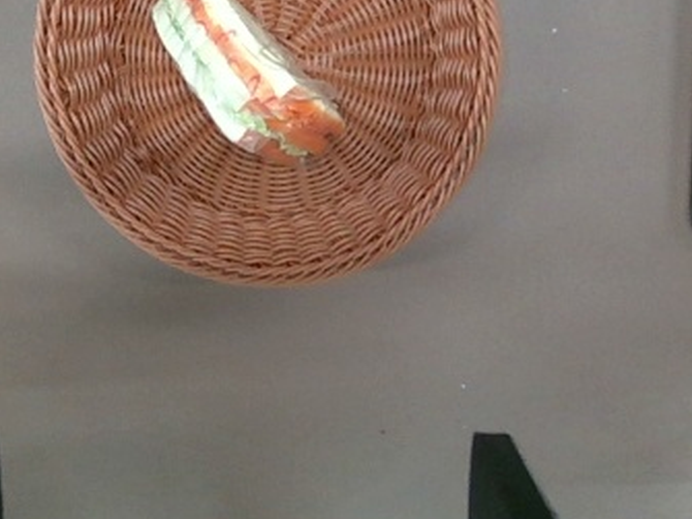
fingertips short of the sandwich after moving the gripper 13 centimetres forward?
Yep.

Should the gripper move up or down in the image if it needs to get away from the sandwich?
down

